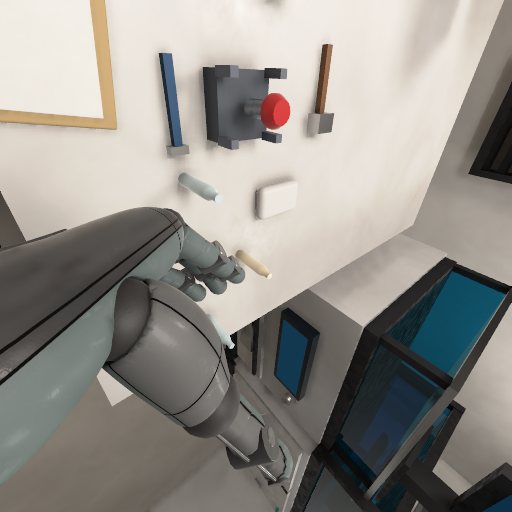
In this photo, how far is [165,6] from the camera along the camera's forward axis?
40.5 centimetres

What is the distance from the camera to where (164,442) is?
8.328 feet

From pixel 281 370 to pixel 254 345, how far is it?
11.56 inches

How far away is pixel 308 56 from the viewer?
61.0 cm

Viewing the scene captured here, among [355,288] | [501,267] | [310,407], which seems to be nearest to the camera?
[355,288]

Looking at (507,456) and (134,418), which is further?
(507,456)

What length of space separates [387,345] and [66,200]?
1.234m

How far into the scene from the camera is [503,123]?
1.924 meters

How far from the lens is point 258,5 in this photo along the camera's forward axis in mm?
490

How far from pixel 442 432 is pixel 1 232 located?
9.453 ft

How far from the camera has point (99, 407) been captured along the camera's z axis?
5.944 feet

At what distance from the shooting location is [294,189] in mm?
739

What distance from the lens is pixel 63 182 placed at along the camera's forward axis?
0.422 m

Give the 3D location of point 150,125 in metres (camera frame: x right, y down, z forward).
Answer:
(-0.183, -0.227, 0.465)

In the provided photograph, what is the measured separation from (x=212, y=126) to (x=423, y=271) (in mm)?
1502

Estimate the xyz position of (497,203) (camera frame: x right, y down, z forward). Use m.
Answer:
(1.957, -0.425, 2.171)

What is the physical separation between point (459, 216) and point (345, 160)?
7.056ft

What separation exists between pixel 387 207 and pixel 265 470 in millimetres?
1361

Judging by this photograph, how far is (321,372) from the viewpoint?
153.4cm

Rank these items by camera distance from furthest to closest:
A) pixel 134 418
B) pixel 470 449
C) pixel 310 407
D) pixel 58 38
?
pixel 470 449, pixel 134 418, pixel 310 407, pixel 58 38

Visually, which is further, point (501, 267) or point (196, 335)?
point (501, 267)

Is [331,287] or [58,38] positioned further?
[331,287]

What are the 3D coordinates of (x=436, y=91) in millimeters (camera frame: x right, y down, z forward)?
(727, -662, 1078)
